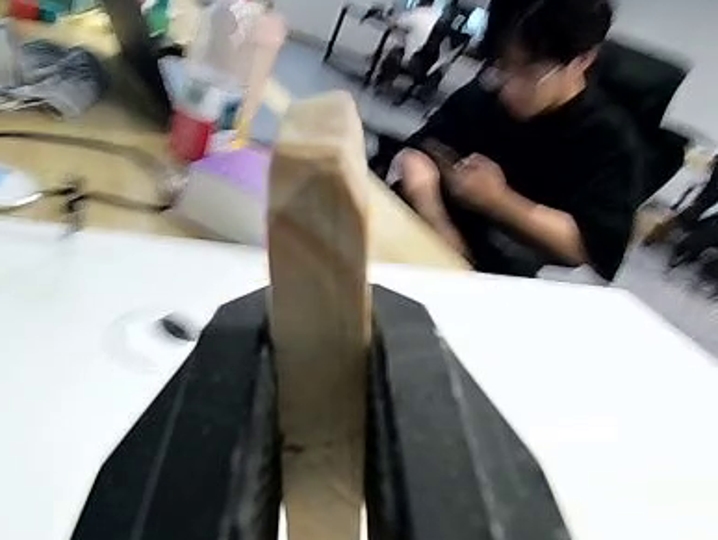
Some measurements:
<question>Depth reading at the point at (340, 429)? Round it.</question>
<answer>Roughly 3 inches.</answer>
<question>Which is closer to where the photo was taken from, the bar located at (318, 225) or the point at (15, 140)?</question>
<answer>The bar located at (318, 225) is the nearer one.</answer>
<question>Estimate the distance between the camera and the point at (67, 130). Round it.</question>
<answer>It's roughly 21 inches from the lens.</answer>
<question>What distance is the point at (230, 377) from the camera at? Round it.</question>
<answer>3 inches.</answer>
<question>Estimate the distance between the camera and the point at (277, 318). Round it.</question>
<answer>3 inches, roughly.</answer>
